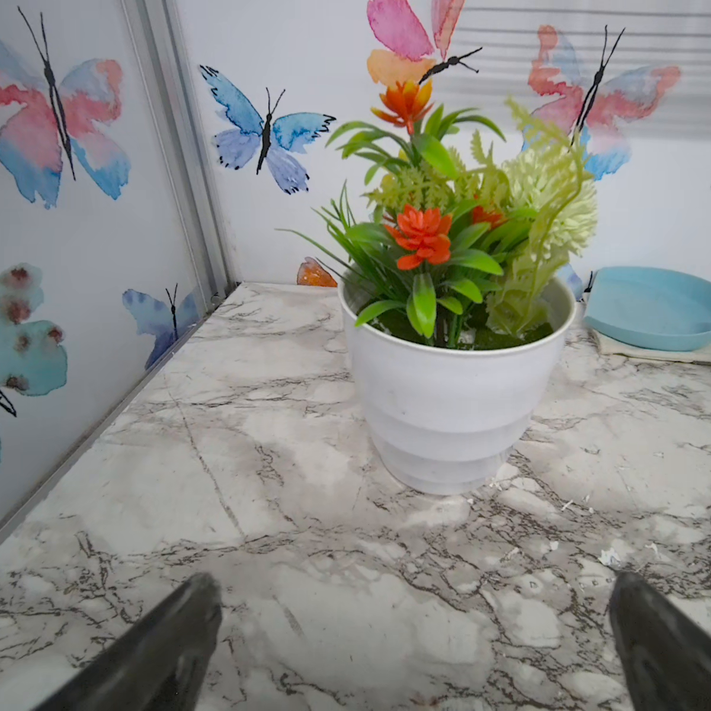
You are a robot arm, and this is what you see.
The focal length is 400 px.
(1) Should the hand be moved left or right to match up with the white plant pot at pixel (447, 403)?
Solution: Right, as far as I can tell.
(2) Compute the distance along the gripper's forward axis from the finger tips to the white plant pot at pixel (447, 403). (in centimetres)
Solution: I'd say 9.5 cm.
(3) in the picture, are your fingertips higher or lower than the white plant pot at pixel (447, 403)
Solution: In the picture, the fingertips appear lower than the white plant pot at pixel (447, 403).
